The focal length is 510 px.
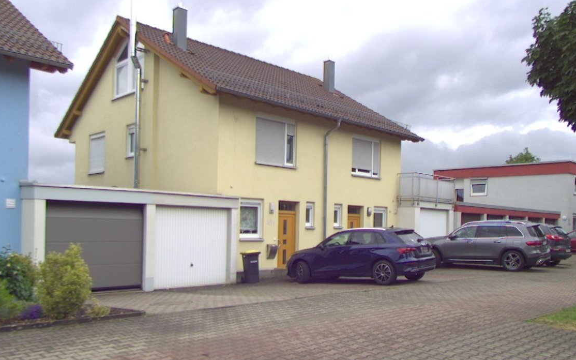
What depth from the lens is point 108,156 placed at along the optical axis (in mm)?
20459

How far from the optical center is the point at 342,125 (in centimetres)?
1989

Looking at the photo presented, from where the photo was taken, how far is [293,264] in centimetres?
1466

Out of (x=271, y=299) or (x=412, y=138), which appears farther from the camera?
(x=412, y=138)

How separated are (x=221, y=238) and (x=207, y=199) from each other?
124 cm

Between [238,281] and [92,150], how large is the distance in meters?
10.4

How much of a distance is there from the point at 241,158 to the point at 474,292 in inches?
327

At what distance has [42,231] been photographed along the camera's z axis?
1105 centimetres

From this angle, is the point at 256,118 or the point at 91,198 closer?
the point at 91,198

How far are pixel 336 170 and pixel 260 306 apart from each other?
11.9 m

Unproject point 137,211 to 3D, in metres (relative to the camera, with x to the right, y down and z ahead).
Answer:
(-3.83, 0.78, 12.93)

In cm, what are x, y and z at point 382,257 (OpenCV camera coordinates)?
(240, 191, 1305)

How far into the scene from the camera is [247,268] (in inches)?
588

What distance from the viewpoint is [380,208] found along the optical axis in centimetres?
2167

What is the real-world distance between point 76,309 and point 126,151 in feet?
40.8

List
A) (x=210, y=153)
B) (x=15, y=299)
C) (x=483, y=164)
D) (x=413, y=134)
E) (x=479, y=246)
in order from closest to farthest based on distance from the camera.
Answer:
(x=15, y=299)
(x=210, y=153)
(x=479, y=246)
(x=413, y=134)
(x=483, y=164)

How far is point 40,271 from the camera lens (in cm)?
678

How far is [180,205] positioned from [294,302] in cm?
606

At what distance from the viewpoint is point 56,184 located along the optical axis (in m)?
11.3

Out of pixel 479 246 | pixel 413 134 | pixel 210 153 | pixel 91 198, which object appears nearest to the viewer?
pixel 91 198

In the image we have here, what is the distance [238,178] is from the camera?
16131 millimetres

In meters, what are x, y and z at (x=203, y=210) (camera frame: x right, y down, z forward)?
(-2.36, 0.83, 14.31)

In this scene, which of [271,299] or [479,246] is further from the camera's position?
[479,246]
